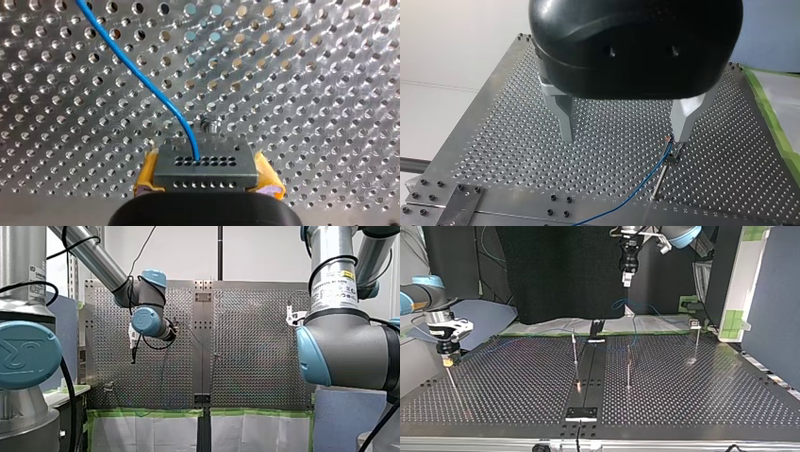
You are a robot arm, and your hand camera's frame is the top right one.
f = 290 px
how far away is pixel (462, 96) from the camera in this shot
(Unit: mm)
About 1791 mm.
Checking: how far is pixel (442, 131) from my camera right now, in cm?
About 155.1 cm.
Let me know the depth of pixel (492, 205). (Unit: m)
About 0.521 m.
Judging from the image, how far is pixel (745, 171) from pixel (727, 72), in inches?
About 18.3 in.
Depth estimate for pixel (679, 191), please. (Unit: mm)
About 593 mm.
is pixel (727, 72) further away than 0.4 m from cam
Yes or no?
Yes.
